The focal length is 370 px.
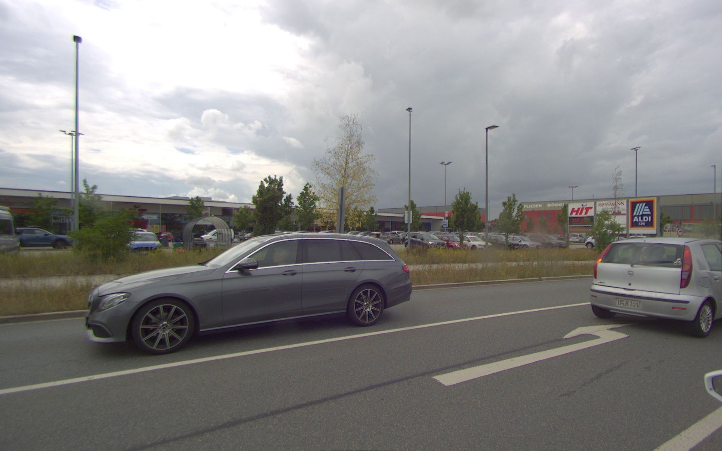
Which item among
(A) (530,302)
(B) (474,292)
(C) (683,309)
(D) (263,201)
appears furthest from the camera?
(D) (263,201)

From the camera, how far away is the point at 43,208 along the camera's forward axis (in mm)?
45365

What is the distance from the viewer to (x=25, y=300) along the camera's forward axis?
713 cm

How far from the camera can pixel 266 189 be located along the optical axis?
2196 centimetres

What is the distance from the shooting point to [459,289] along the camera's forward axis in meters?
10.3

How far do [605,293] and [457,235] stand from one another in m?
23.7

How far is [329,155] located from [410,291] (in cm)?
1252

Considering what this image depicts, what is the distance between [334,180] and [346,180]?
849 mm

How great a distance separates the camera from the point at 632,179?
39515 millimetres

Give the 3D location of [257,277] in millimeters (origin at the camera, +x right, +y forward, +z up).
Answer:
(-1481, 5128, -652)

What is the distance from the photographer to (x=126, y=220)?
13246 mm

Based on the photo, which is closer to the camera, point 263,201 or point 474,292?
point 474,292

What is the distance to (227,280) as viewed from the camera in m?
4.96

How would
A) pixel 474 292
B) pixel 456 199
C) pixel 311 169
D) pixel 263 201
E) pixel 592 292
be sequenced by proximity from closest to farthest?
pixel 592 292 → pixel 474 292 → pixel 311 169 → pixel 263 201 → pixel 456 199

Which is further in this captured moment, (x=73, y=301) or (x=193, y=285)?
(x=73, y=301)

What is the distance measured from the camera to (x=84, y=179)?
29.6 m

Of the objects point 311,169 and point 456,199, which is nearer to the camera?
point 311,169

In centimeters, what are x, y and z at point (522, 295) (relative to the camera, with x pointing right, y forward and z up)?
(397, 928, -161)

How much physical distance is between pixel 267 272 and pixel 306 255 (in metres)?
0.88

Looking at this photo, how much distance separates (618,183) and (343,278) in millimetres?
29993

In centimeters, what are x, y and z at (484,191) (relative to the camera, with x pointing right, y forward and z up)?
(665, 2042, 194)

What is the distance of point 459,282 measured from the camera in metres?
11.6

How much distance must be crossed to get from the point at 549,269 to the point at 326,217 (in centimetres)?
972
